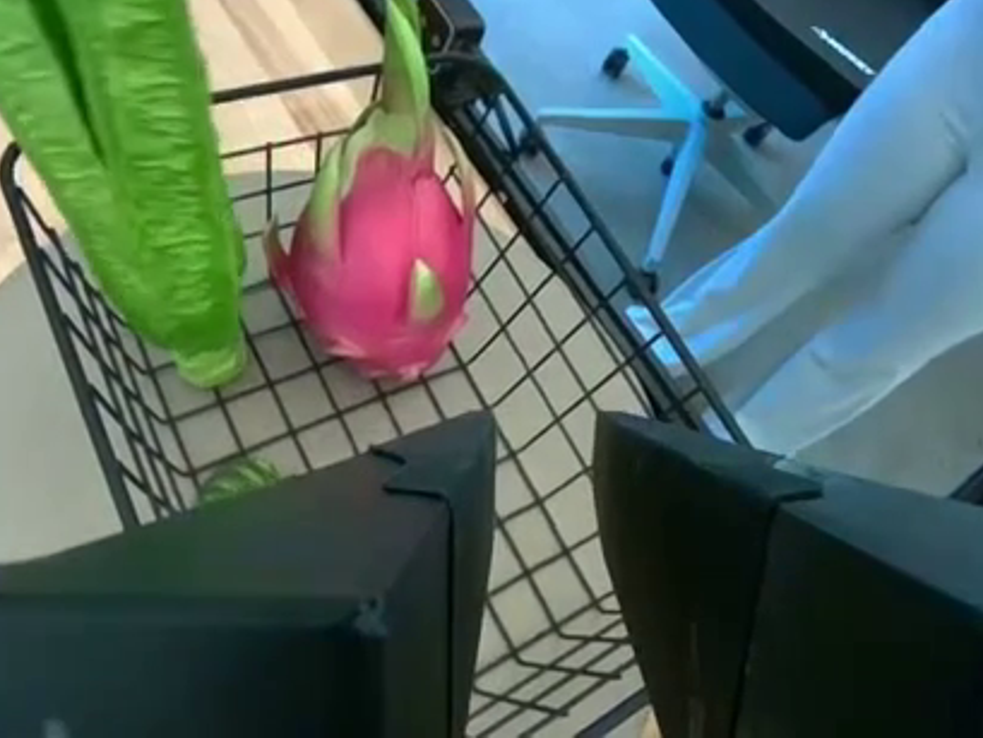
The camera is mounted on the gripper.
| the pink dragon fruit at pixel (376,270) horizontal side vs hand | left |
| distance from fingertips to the basket at pixel (546,361) | 354 millimeters |
| fingertip approach offset of the pink dragon fruit at pixel (376,270) | 237 millimeters |
